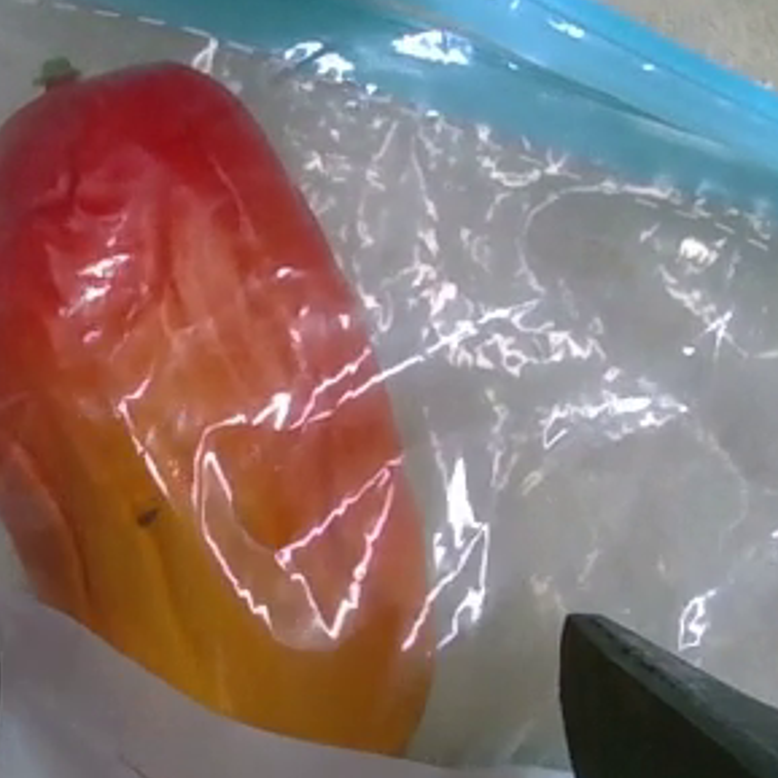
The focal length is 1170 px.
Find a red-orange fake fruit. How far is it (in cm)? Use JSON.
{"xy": [170, 383], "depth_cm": 13.5}
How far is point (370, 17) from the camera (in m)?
0.175
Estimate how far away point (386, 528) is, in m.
0.143
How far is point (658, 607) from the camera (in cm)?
20.0
